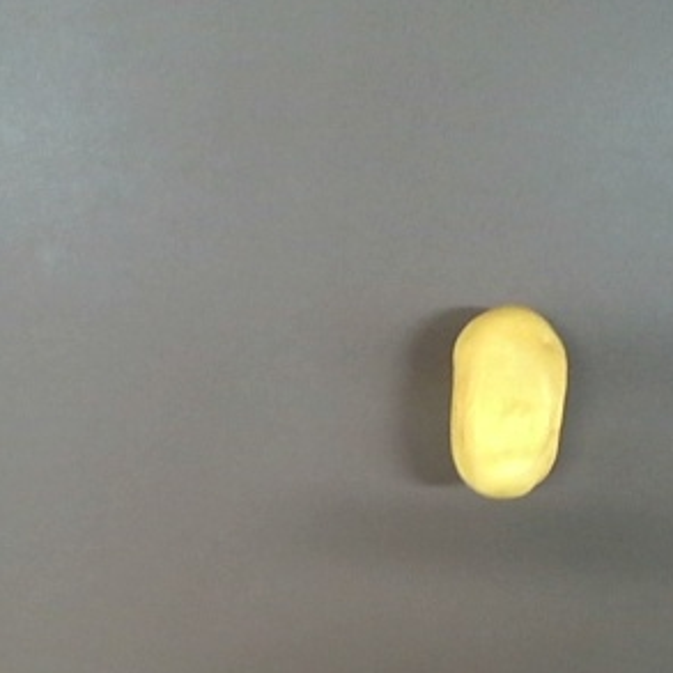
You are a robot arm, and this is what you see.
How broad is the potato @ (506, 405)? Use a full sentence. The real-world width of the potato @ (506, 405) is close to 5.2 centimeters.
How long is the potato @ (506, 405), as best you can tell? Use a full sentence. At its longest, the potato @ (506, 405) measures roughly 9.1 centimeters.
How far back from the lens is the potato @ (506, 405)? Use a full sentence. The camera is separated from the potato @ (506, 405) by 40.6 centimeters.
